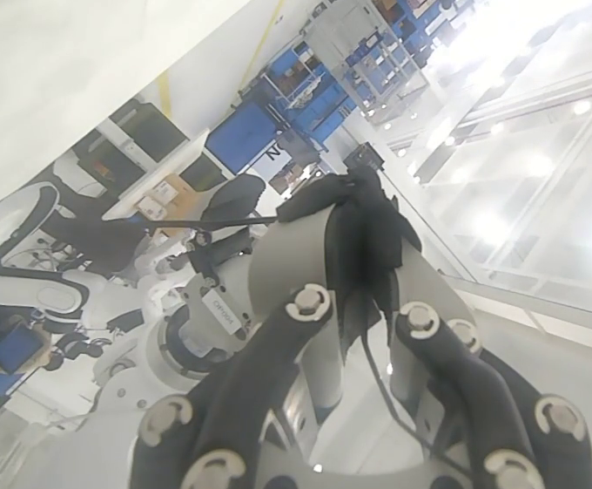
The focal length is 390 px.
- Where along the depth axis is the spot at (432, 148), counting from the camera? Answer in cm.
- ~623.4 centimeters
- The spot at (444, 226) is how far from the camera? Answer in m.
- ~5.726 meters
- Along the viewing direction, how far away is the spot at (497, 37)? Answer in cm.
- ~541.4 centimeters
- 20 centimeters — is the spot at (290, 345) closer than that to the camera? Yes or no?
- yes
